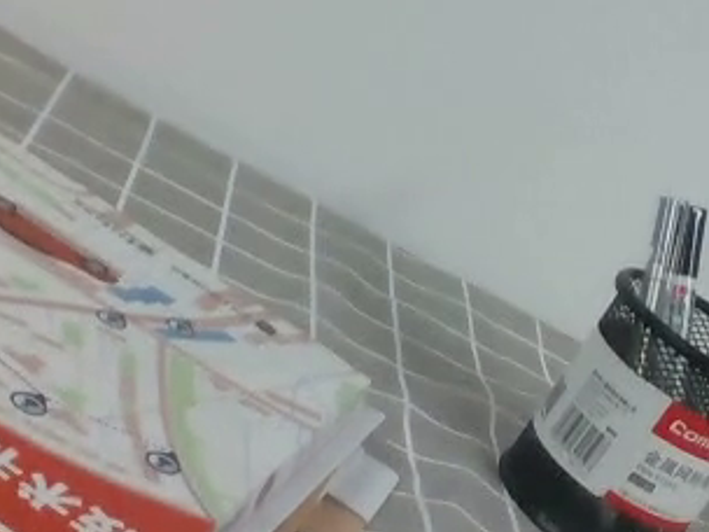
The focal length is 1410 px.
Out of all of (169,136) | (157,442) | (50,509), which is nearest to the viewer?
(50,509)

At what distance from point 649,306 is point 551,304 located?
0.223 m

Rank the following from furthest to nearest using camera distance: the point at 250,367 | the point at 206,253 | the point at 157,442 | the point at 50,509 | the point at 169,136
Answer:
the point at 169,136 → the point at 206,253 → the point at 250,367 → the point at 157,442 → the point at 50,509

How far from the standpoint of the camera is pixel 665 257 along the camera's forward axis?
0.600 meters

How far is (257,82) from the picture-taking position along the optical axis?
0.770 metres

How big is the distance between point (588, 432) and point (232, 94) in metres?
0.304

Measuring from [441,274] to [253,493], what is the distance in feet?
1.302

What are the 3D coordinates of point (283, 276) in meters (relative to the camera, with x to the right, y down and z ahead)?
(-0.034, 0.005, 0.670)

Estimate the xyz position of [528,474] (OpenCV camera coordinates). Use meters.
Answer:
(0.073, 0.087, 0.587)

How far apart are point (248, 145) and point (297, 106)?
36mm

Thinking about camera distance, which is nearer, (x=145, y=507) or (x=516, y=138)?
(x=145, y=507)

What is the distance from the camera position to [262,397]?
470 millimetres

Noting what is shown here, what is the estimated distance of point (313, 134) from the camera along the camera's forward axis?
0.781 m

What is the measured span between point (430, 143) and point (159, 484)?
418mm

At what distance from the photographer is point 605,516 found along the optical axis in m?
0.569

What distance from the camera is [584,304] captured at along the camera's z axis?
814mm

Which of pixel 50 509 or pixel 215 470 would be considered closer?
pixel 50 509

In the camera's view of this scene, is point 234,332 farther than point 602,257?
No

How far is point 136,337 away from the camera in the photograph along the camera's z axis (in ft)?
1.517

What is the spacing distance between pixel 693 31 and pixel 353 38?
181 millimetres

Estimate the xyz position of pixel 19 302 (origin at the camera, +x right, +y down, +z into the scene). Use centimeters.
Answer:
(-10.4, 1.1, 44.4)

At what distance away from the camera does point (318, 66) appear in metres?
0.765

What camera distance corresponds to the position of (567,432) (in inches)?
22.88
